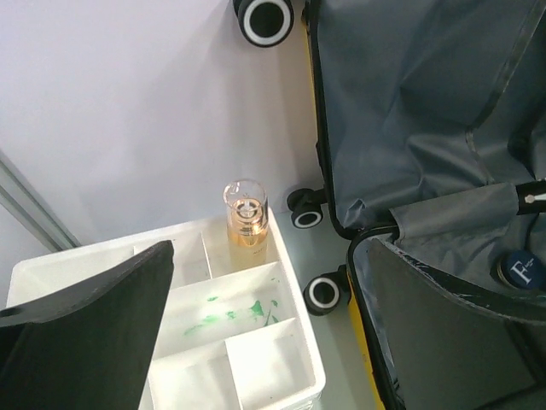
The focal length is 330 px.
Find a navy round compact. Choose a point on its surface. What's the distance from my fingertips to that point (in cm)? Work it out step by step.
Where the fingertips would meet: pixel (271, 247), depth ~ 14.9 cm
Navy round compact: pixel (520, 269), depth ~ 54.4 cm
Ahead = object depth - fingertip depth = 54.4 - 14.9 = 39.5 cm
Right of the fingertips ~ 40.6 cm
Down from the fingertips ~ 8.4 cm
Distance = sqrt(ahead**2 + right**2 + down**2) = sqrt(39.5**2 + 40.6**2 + 8.4**2) = 57.3 cm
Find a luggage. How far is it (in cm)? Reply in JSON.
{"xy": [429, 85], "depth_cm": 43.9}
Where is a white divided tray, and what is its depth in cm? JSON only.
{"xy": [235, 345], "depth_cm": 28.3}
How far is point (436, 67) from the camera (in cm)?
41.6
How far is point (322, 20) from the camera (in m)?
0.288
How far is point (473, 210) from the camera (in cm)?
51.8
